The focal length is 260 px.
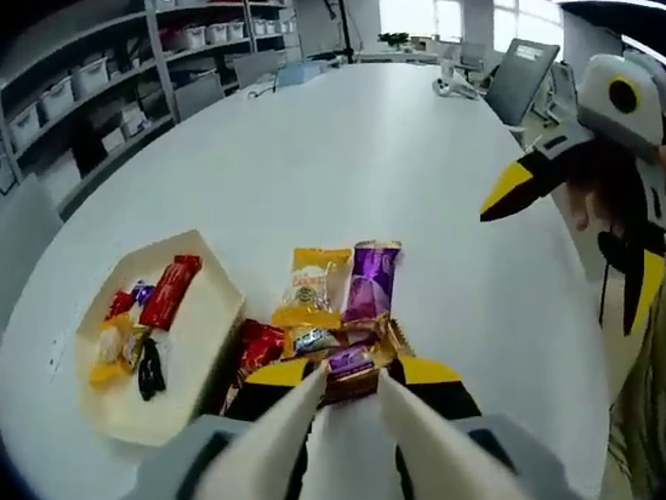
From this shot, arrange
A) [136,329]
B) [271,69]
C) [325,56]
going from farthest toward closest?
1. [271,69]
2. [325,56]
3. [136,329]

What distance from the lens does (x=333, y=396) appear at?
0.431 ft

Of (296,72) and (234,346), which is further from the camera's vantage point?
(296,72)

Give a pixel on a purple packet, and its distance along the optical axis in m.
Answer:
(373,280), 0.173 m

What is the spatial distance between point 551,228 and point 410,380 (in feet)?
0.80

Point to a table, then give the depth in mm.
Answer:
[442,162], 304 mm

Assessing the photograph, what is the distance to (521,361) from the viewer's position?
12.6 cm

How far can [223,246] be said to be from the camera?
24.8 cm

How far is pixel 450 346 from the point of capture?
0.482 feet

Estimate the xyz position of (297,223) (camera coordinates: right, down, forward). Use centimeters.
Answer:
(-3.5, -2.6, 25.3)

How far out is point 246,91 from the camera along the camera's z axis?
1072 mm

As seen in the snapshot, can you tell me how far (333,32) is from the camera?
3.02 metres

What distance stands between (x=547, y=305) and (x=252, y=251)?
0.26 m

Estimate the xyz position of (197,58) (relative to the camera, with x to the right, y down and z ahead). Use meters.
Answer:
(-1.598, -2.150, 2.002)

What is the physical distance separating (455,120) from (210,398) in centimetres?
55.2

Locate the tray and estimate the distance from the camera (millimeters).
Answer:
[205,337], 171 millimeters

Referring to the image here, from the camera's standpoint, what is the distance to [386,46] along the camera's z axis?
2.45m

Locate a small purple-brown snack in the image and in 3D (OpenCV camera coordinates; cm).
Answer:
(351, 365), at (1.0, 6.6, 13.5)

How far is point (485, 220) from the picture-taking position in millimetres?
140

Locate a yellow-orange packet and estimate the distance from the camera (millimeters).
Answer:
(312,288), 175 millimeters

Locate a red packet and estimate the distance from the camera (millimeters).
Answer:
(256, 347), 155 millimeters

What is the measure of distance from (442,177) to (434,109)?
0.31 m
